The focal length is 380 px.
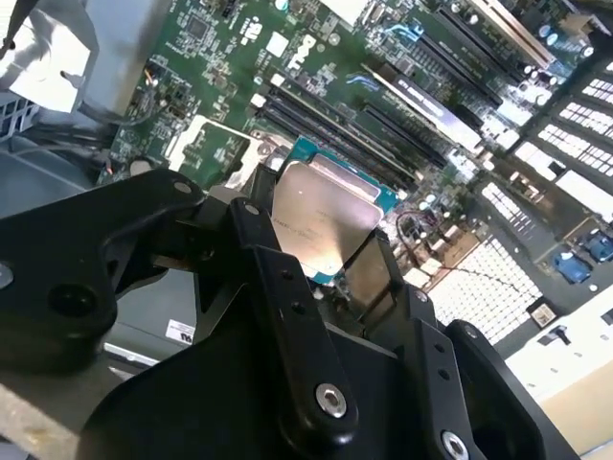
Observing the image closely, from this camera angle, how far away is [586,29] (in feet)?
0.83

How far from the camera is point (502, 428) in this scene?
0.09 m

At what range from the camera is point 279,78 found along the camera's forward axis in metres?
0.27

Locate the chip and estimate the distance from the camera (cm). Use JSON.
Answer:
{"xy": [321, 216], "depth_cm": 14.0}

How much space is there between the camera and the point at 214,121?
0.998ft

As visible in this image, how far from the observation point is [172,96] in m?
0.29

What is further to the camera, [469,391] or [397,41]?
[397,41]

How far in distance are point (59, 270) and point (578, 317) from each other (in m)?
0.27

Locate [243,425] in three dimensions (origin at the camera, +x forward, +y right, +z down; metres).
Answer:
(0.061, -0.010, 0.032)

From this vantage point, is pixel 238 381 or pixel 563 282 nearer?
pixel 238 381

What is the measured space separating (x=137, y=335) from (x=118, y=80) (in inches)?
7.86

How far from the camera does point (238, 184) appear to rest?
0.33 m

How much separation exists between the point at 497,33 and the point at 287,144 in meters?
0.18

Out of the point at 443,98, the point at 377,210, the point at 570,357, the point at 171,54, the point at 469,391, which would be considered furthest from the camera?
the point at 570,357

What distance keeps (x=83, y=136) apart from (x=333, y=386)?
337 millimetres

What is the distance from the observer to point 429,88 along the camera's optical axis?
29.7 cm

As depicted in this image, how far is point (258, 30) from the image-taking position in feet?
0.89

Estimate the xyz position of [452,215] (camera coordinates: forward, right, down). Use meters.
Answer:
(0.357, 0.138, -0.013)
